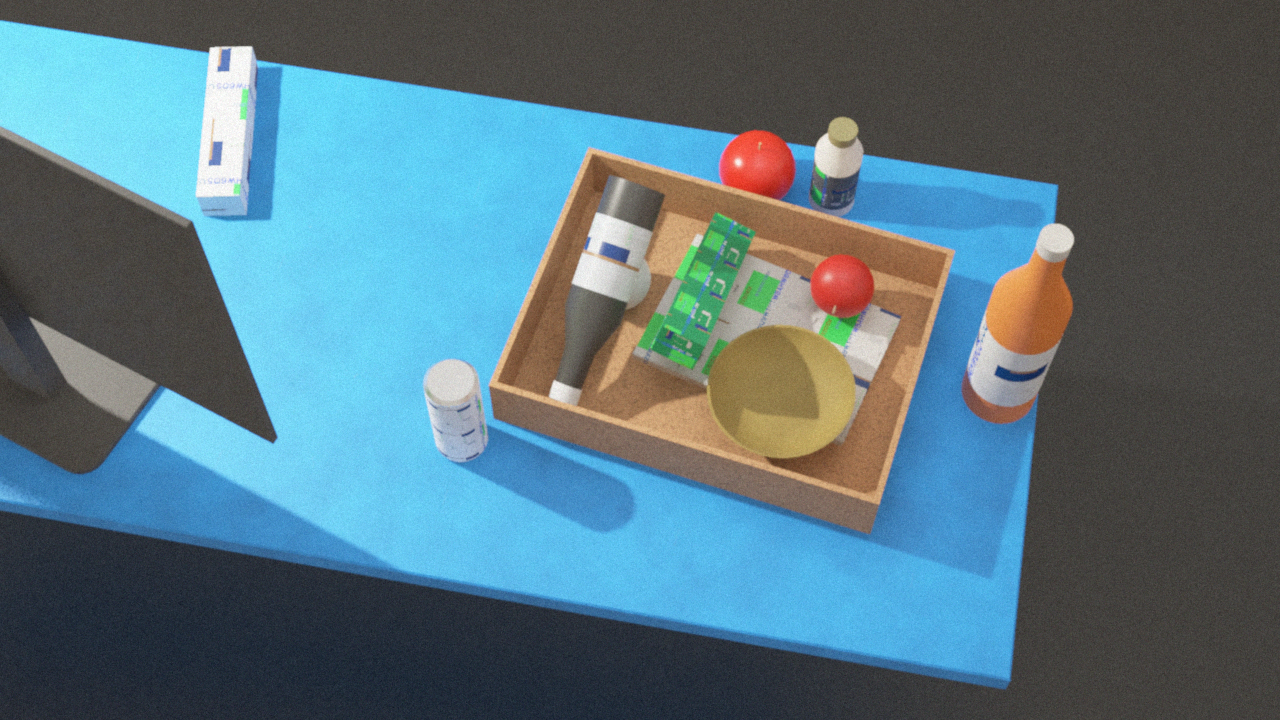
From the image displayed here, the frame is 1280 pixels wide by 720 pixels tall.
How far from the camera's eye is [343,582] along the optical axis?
2.50 metres

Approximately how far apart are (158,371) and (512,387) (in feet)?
1.12

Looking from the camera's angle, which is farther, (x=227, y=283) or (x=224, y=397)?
(x=227, y=283)

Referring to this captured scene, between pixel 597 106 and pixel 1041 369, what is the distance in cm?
121.8

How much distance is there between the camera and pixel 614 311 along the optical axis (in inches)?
73.11

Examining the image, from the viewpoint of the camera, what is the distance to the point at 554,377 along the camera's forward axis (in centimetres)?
192.3

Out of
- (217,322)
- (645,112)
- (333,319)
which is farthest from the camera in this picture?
(645,112)

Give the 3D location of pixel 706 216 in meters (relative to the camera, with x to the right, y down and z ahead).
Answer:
(0.072, -0.155, 2.000)

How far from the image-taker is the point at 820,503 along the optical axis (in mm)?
1821

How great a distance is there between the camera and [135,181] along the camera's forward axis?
2038mm

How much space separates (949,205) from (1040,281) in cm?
34.8

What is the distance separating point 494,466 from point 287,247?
34.8 cm

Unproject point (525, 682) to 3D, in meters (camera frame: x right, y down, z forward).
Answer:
(-0.150, 0.423, 2.435)

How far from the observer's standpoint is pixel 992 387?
184.3cm

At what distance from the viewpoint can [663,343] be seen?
1.84m

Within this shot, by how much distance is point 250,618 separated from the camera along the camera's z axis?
2.48m

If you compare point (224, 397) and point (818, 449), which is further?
point (818, 449)
